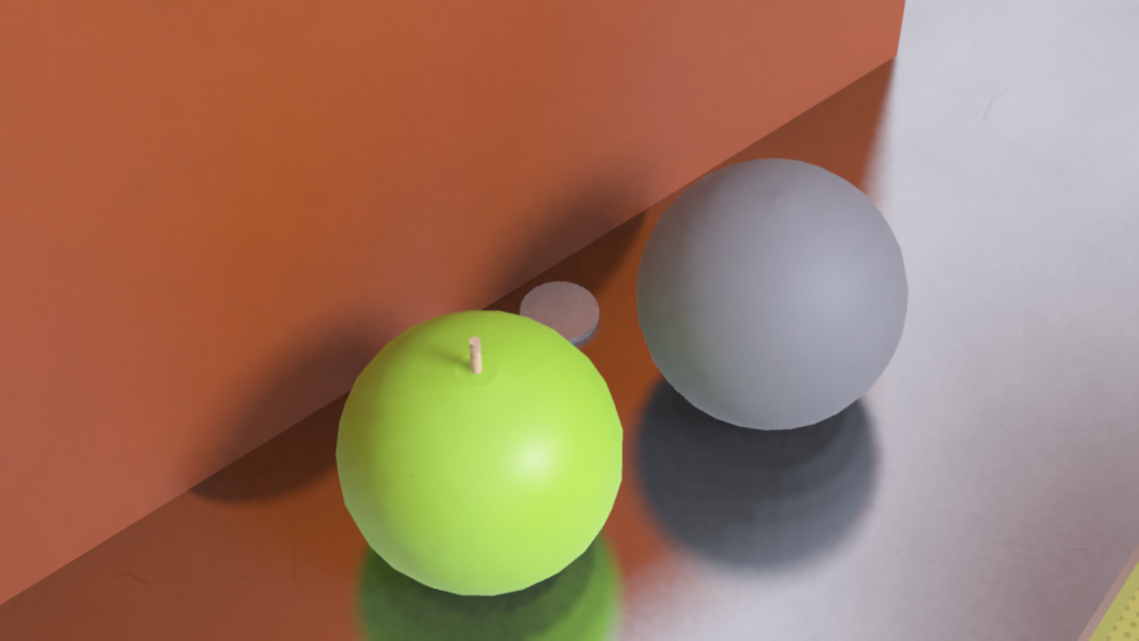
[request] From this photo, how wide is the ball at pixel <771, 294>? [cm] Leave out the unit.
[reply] 6.5
